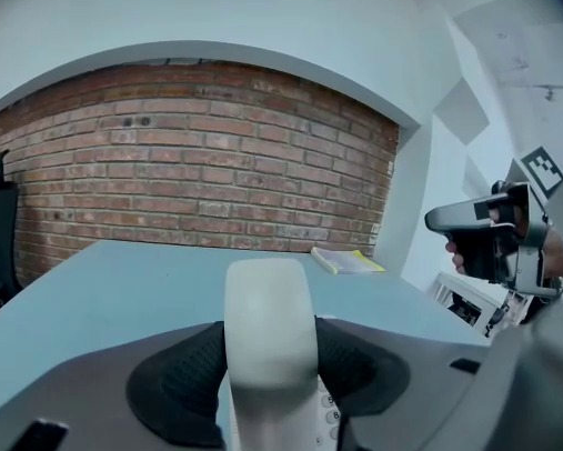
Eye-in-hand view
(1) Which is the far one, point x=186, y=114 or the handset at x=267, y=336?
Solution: Probably point x=186, y=114.
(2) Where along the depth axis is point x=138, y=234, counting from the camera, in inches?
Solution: 19.5 inches, roughly.
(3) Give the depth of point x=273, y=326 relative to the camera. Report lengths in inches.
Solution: About 3.0 inches.
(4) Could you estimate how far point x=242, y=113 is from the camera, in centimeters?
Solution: About 51.7 centimeters.
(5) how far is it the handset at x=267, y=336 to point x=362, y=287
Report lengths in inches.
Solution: The distance is about 19.9 inches.
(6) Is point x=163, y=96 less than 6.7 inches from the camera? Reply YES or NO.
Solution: NO
